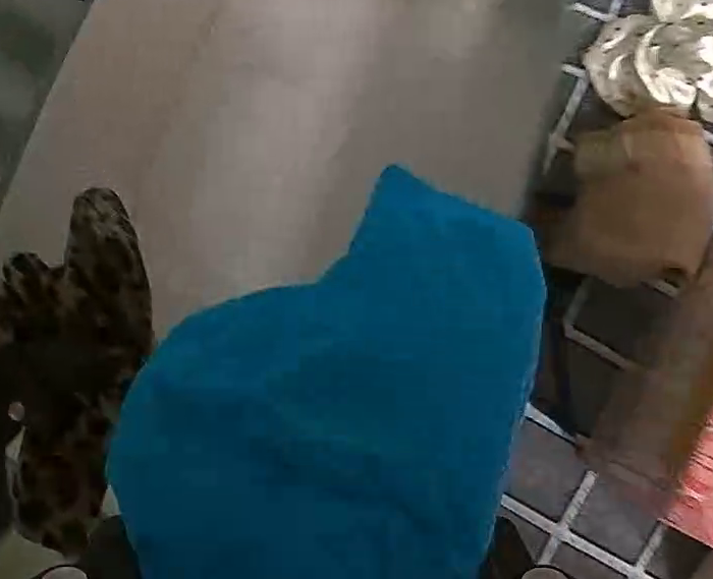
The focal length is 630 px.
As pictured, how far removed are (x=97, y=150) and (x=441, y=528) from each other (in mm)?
257

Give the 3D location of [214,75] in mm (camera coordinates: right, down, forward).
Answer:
(-76, -118, 324)

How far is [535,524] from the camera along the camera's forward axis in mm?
249

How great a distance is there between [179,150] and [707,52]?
0.851 ft

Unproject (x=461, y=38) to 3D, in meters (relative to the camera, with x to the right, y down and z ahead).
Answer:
(0.054, -0.125, 0.294)

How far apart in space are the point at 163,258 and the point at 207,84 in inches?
3.91

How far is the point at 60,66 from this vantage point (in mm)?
237

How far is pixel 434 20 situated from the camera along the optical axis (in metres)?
0.299

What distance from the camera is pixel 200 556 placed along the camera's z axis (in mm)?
84

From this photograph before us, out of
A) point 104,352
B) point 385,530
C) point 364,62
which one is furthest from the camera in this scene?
point 364,62

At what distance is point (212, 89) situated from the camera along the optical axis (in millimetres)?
323

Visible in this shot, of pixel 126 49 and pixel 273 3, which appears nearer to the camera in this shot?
pixel 126 49

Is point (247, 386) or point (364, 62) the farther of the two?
point (364, 62)

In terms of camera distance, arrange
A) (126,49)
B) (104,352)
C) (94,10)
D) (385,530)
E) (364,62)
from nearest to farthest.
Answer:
(385,530)
(104,352)
(94,10)
(126,49)
(364,62)

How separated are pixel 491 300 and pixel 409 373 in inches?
0.69

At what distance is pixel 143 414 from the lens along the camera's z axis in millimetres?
91

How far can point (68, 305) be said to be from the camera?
0.156 metres

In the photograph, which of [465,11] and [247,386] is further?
[465,11]

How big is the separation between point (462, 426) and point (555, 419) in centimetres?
18.7

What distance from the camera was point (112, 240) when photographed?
16.4cm

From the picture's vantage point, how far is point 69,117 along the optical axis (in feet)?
0.828

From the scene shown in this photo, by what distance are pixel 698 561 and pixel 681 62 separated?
21.2 cm

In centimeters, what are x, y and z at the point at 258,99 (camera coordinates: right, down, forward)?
(-5.0, -10.0, 31.5)
